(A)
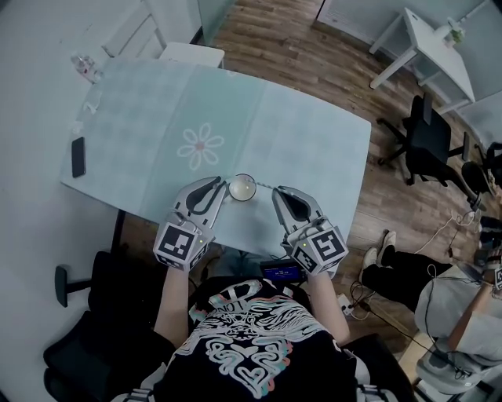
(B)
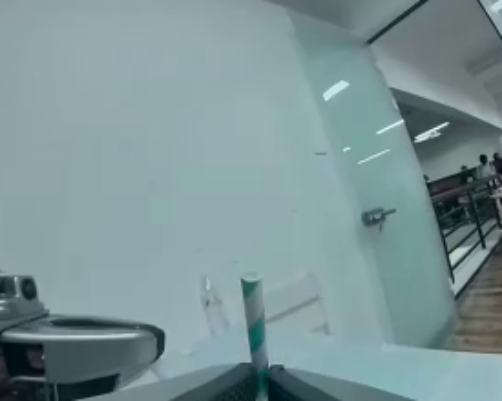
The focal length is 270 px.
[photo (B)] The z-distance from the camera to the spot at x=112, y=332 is 16.4 centimetres.
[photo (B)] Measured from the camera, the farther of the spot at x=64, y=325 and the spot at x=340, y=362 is the spot at x=340, y=362.
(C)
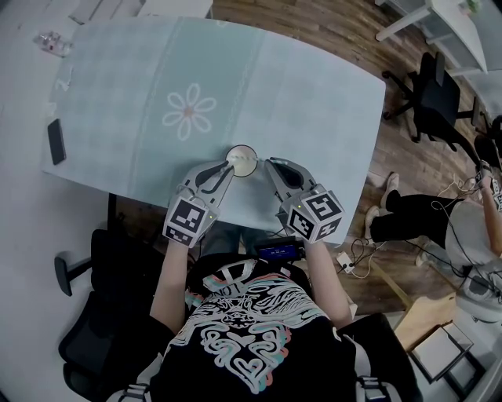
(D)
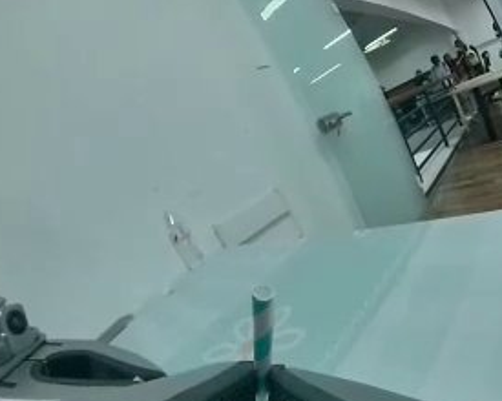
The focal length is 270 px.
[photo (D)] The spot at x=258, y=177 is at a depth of 115.2 centimetres.
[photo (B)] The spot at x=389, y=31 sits 188.7 centimetres from the camera.
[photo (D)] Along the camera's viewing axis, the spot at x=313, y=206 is 128.0 centimetres out.
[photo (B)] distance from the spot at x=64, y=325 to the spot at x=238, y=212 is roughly 90.0 centimetres
